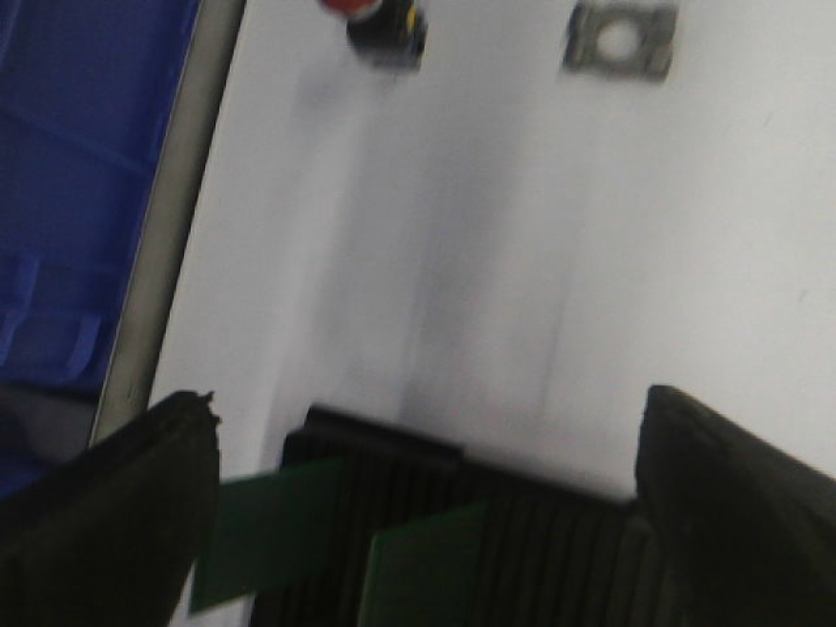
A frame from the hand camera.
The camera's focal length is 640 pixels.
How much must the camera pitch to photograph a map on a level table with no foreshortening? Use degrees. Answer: 20
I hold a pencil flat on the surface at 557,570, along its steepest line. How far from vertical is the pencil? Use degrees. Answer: 86
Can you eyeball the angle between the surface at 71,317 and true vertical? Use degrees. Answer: 8
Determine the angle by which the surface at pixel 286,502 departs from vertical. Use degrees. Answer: 19
